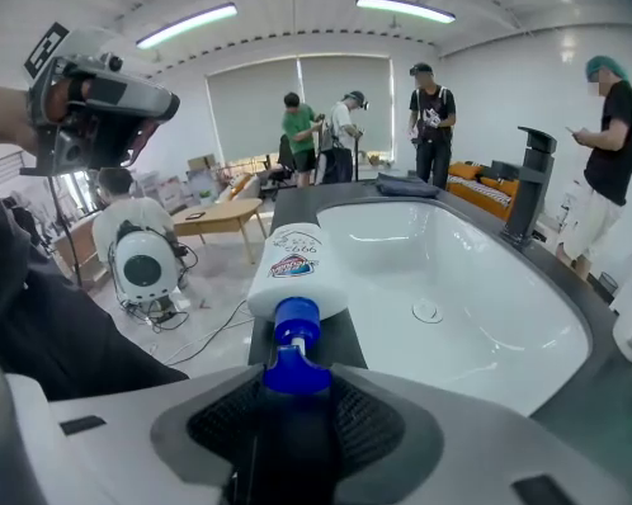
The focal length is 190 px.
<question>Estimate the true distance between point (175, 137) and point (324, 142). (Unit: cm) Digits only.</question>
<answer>299</answer>
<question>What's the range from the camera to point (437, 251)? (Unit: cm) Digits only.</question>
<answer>39</answer>
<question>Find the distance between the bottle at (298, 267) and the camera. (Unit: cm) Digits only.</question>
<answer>14</answer>
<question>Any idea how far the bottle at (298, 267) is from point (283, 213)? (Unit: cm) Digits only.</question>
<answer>26</answer>
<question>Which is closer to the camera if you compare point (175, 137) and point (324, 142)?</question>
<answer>point (324, 142)</answer>
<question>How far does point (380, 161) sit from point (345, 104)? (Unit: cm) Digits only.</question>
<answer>174</answer>
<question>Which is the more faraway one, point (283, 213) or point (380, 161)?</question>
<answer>point (380, 161)</answer>
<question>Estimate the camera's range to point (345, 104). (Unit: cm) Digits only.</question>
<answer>205</answer>
